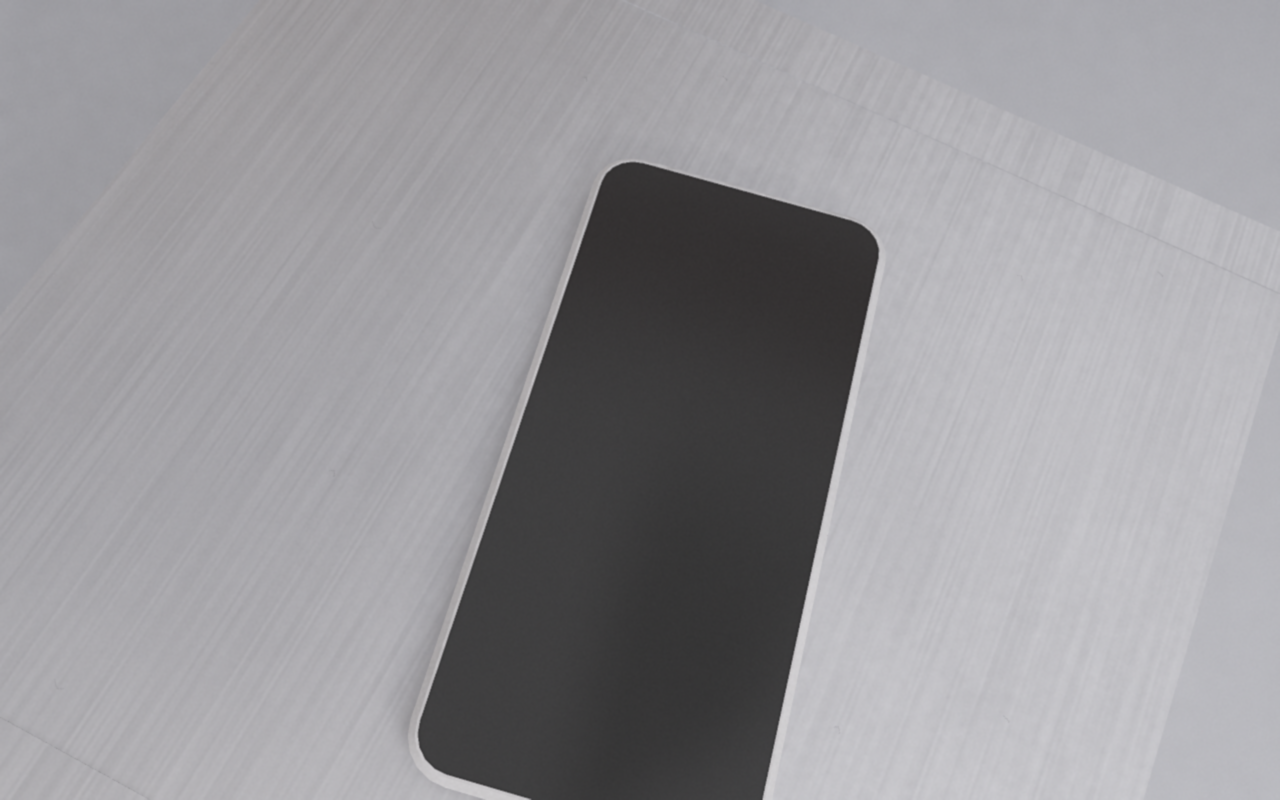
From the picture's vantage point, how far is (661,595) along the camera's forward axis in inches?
9.35

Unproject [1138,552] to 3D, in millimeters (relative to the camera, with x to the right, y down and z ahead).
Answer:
(113, 35, 258)

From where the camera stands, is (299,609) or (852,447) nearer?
(299,609)

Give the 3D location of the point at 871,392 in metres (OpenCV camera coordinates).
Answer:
(0.054, -0.002, 0.268)

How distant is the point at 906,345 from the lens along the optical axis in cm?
27.4

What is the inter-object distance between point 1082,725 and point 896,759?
42mm

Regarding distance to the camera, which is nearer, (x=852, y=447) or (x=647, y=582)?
(x=647, y=582)

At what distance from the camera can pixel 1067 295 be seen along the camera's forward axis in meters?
0.283

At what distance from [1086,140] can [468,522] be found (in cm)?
58.2

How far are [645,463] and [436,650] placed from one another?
0.059m

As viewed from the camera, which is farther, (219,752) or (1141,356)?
(1141,356)

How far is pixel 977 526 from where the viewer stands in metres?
0.258

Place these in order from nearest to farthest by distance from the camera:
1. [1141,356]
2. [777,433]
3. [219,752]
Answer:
[219,752], [777,433], [1141,356]

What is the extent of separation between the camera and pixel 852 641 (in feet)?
0.805

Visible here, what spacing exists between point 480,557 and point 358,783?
0.165 feet

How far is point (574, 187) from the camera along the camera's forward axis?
283mm

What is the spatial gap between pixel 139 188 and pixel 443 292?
0.078 metres

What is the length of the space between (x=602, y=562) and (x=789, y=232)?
9.3cm

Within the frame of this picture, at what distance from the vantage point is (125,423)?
251 mm

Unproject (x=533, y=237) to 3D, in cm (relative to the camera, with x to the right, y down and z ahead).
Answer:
(-2.6, -3.9, 27.7)

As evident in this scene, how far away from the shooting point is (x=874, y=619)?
0.813 ft

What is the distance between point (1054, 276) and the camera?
284mm

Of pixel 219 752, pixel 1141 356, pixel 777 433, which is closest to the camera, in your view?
pixel 219 752
